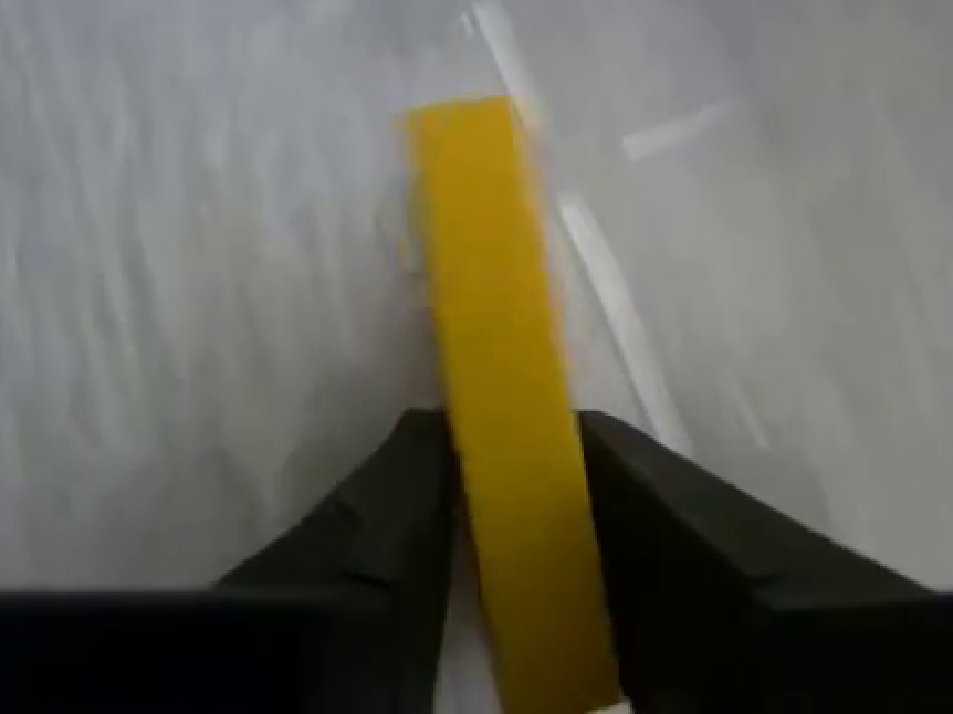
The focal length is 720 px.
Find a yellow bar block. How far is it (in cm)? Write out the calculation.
Pixel: (483, 228)
Edges: (449, 419), (567, 399)
Size in pixels = sqrt((567 - 449)**2 + (419 - 399)**2) = 120 px
Actual size ~ 1.4 cm
Depth = focal length * actual size / size in pixels = 720 * 1.4 / 120 = 8.4 cm
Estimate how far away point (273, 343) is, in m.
0.107
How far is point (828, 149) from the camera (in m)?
0.111
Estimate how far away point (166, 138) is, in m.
0.112
